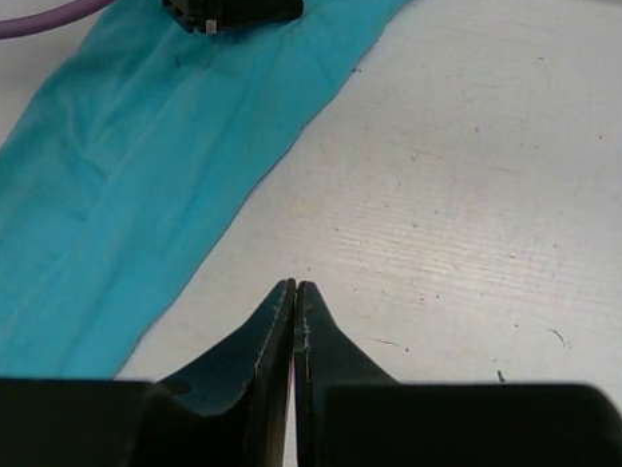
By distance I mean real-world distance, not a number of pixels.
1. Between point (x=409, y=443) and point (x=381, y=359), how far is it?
32.8 cm.
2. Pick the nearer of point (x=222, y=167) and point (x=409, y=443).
Point (x=409, y=443).
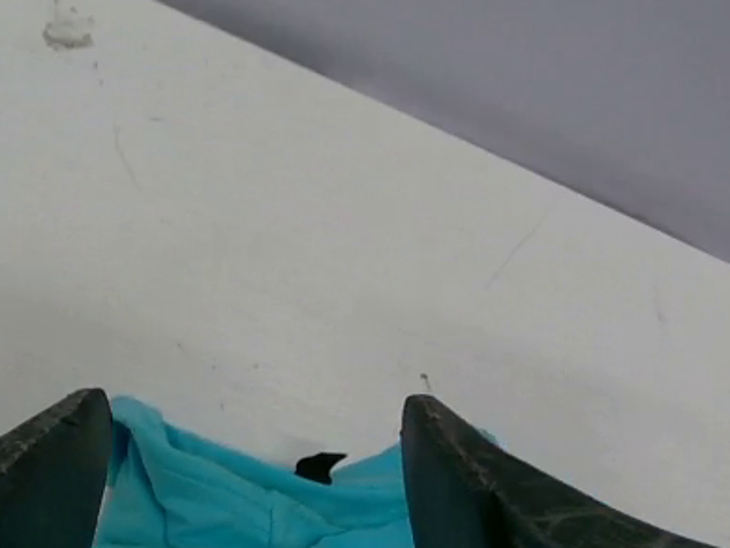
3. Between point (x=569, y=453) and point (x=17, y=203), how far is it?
30.6 cm.
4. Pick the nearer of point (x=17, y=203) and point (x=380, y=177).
Point (x=17, y=203).
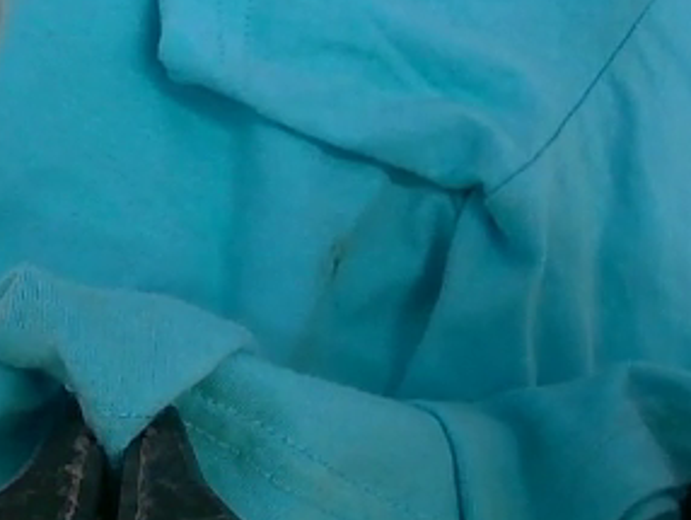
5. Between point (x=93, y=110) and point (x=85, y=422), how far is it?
8.4 cm.
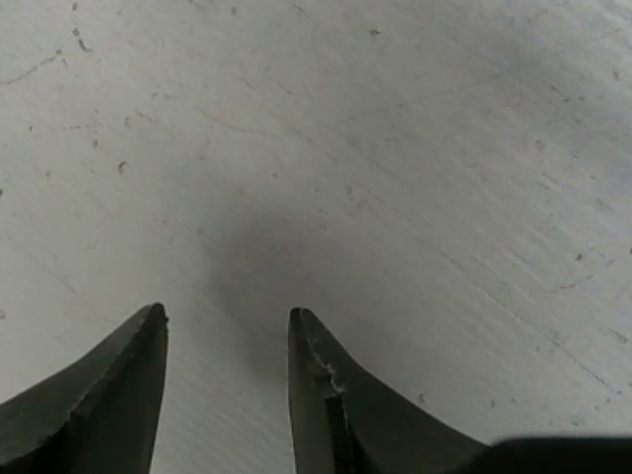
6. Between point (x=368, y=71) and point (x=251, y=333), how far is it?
7.2 cm.
